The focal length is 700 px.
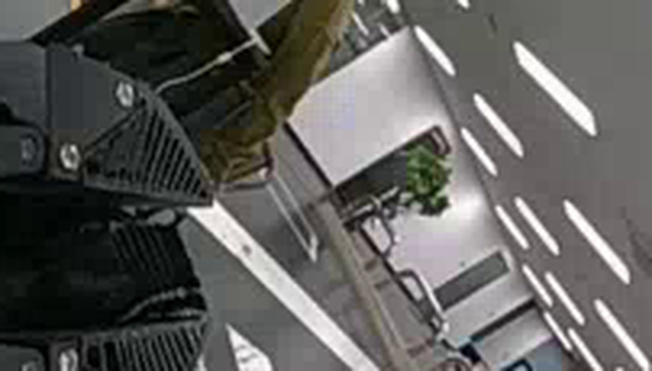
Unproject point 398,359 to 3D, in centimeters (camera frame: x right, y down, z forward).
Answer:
(77.8, 185.0, 728.4)

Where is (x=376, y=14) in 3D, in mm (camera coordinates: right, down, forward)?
(628, -2010, 8525)

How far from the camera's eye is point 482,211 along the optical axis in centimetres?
875.2

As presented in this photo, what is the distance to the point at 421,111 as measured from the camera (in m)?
8.49

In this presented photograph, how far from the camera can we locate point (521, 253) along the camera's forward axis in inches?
340.81

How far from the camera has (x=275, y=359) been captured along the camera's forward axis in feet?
12.44

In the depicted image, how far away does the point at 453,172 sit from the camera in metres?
8.78

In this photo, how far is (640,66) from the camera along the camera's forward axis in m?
4.11

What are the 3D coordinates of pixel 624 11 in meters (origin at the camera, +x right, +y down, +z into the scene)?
(1.734, -1.017, 3.964)

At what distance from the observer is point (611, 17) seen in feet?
13.68

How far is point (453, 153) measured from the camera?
880.2 cm

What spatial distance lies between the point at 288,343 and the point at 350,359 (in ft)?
4.46

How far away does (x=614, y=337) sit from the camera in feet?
25.24
